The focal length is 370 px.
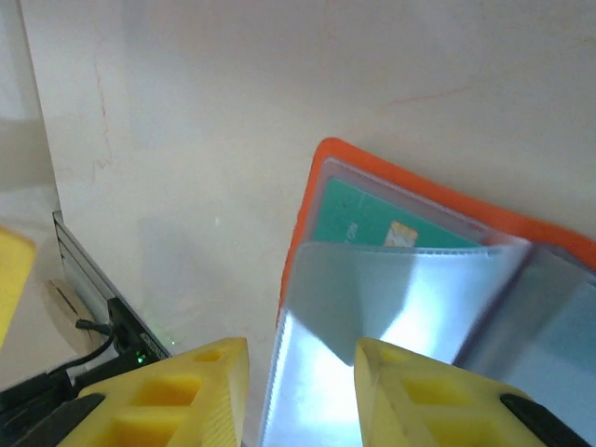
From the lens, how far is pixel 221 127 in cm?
18.7

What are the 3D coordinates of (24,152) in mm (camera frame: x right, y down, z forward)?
(-357, -94, 476)

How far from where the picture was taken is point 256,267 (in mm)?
196

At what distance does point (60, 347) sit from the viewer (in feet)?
1.944

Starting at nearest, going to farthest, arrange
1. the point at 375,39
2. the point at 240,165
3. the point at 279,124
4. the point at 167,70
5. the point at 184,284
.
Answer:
the point at 375,39 < the point at 279,124 < the point at 240,165 < the point at 167,70 < the point at 184,284

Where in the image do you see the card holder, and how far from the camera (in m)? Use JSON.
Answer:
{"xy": [466, 207], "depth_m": 0.107}

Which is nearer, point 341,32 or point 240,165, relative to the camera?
point 341,32

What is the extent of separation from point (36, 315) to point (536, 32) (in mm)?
683

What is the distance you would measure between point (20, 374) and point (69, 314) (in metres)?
0.191

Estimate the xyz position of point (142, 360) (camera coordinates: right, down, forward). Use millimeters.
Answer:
(-146, 130, 343)

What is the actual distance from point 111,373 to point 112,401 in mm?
309

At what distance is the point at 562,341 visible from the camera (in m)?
0.091

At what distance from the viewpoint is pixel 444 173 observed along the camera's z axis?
11.2 cm

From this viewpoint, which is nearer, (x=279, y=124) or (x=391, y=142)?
(x=391, y=142)

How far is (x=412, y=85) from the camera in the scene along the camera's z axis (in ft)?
0.367

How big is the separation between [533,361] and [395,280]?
4.1cm

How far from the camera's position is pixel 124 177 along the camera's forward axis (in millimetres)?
300

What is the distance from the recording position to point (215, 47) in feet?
0.570
